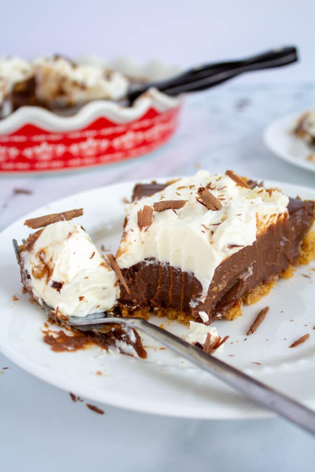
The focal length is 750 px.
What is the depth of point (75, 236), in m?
0.358
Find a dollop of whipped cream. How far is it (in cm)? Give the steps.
Location: (199, 225)
Edge pixels: (118, 250), (288, 198)
Apparent span = sqrt((288 - 118)**2 + (250 - 198)**2) = 178 px
Actual span ~ 8.8 cm
Distance from the camera = focal length * actual span / apparent span = 750 * 8.8 / 178 = 37.1 cm
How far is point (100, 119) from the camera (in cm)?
54.2
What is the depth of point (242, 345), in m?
0.358
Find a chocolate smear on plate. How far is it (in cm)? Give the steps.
Location: (94, 339)
Edge pixels: (44, 337), (141, 341)
Apparent span = sqrt((141 - 44)**2 + (341 - 337)**2) = 97 px
Actual span ~ 4.5 cm
Distance from the camera = focal length * actual span / apparent span = 750 * 4.5 / 97 = 34.8 cm
